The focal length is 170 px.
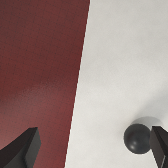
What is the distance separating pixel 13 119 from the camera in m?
0.347

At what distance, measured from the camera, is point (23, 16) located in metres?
0.285

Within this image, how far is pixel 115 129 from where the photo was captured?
0.341m

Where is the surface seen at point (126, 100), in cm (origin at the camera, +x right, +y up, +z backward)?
(8.4, -3.3, -32.1)

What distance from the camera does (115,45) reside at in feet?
0.951

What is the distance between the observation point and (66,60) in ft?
0.999

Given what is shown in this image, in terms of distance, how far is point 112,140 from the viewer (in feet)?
1.148

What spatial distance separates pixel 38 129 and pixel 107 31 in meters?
0.237

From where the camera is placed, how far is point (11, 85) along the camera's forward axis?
0.325 m

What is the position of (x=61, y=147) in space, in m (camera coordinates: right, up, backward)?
(-0.047, -0.137, -0.362)

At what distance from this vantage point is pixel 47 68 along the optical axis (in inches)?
12.24

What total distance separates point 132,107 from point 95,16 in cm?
18.4

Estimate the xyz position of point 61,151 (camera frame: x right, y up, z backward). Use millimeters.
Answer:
(-48, -148, -366)

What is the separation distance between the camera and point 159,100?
0.317 metres
